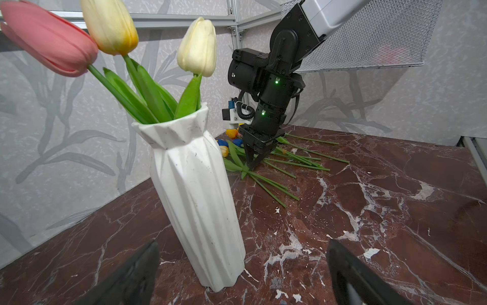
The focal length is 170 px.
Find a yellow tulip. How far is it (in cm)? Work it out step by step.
Location: (110, 26)
Endpoints: (89, 32), (131, 17)
Apparent span = sqrt((131 - 89)^2 + (32 - 17)^2) = 45 px
Actual span: about 3.3 cm
Distance from the camera = focal length * actual span / apparent span = 170 * 3.3 / 45 = 12.5 cm
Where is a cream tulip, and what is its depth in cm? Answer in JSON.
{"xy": [197, 45], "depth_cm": 13.7}
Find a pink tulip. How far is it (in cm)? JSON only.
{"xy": [49, 42], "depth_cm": 10.8}
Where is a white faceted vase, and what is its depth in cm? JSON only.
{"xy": [195, 200], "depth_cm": 17.2}
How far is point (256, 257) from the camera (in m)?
0.28
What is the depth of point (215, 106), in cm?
75.2
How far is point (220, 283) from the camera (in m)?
0.24
